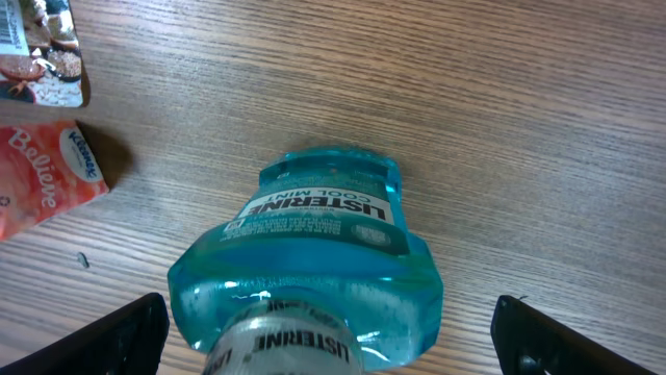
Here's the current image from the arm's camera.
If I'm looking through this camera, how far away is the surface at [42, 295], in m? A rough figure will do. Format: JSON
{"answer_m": 0.26}
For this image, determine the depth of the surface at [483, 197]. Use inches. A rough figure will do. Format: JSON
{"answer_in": 8}
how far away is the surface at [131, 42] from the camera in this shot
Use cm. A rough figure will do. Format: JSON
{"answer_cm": 20}
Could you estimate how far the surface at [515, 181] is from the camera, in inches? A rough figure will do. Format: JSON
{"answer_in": 8}
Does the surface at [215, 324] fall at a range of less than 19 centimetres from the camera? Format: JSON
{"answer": true}
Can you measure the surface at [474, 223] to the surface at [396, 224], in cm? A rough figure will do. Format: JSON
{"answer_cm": 12}
